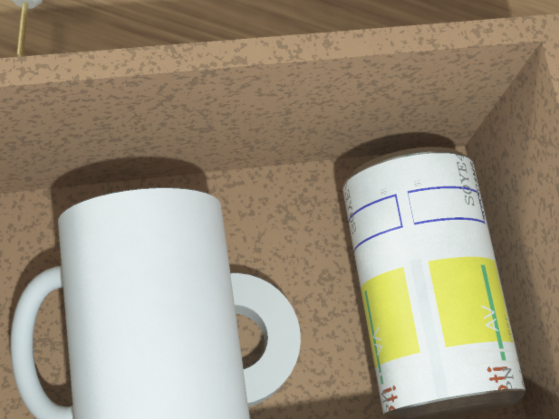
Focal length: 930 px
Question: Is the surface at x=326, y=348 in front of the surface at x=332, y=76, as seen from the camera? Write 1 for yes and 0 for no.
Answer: 0

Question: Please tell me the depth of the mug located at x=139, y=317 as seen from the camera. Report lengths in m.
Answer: 0.371 metres

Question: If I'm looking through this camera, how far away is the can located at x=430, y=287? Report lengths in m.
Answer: 0.414 metres

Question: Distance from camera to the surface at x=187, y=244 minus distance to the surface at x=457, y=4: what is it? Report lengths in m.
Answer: -0.158 metres

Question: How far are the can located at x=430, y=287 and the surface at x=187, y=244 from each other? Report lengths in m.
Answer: 0.112 metres

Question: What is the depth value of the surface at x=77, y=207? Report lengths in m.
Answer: 0.392 metres

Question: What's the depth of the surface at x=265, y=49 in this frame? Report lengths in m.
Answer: 0.386 metres

